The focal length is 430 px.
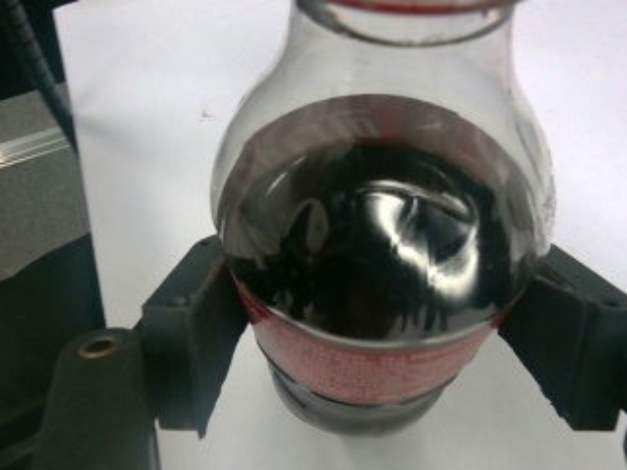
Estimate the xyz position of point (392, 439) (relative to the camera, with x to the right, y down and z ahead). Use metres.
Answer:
(0.031, 0.080, 0.165)

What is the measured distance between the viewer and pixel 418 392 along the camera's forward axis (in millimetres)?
85

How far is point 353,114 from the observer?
6.7cm

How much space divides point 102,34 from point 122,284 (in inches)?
9.35

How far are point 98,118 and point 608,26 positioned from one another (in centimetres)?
36.1

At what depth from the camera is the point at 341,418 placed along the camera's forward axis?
0.098m

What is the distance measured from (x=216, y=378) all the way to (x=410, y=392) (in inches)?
1.48

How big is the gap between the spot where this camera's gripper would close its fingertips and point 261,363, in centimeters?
9.8

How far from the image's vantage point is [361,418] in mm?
96

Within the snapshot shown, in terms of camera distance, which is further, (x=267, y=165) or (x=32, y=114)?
(x=32, y=114)

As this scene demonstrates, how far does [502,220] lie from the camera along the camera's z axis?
0.225ft

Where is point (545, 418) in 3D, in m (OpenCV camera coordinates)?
(0.091, 0.072, 0.163)

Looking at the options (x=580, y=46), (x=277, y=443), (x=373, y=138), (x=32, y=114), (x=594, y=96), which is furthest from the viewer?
(x=32, y=114)

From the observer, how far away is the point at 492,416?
6.52 inches

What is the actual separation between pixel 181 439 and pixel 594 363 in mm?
158

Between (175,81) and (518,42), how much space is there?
0.244 m

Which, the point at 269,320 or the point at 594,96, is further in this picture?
the point at 594,96

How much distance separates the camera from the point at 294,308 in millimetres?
69

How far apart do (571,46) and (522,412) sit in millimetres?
253

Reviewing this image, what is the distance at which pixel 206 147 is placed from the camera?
0.266 meters

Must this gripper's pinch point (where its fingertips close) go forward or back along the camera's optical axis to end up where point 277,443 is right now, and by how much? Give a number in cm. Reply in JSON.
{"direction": "forward", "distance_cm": 5.8}

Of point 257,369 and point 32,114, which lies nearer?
point 257,369

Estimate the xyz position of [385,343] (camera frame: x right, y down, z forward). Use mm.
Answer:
(11, 17, 67)

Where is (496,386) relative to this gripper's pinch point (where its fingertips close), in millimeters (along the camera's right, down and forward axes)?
(62, 56, 59)

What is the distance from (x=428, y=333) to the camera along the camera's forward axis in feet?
0.219

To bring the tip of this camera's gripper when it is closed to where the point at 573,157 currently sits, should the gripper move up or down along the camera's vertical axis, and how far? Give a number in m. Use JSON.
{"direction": "up", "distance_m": 0.050}

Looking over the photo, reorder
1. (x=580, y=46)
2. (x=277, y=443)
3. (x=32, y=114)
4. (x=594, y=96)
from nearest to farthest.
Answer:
(x=277, y=443), (x=594, y=96), (x=580, y=46), (x=32, y=114)
